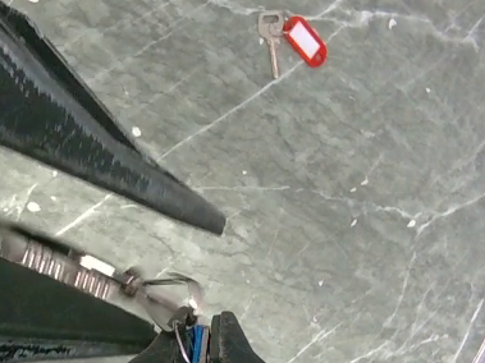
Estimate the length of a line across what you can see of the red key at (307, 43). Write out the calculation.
Actual size ≈ 5.0 cm
Edge pixels: (286, 19), (324, 63)
Apparent size = √((324 − 286)² + (63 − 19)²) = 58 px
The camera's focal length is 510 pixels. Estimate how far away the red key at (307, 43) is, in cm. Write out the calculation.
Depth = focal length × actual size ÷ apparent size = 510 × 5.0 ÷ 58 = 44.0 cm
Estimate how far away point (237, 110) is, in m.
0.415
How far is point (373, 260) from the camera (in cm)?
50.6
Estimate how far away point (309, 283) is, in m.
0.478
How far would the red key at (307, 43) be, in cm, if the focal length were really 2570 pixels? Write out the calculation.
Depth = focal length × actual size ÷ apparent size = 2570 × 5.0 ÷ 58 = 221.6 cm
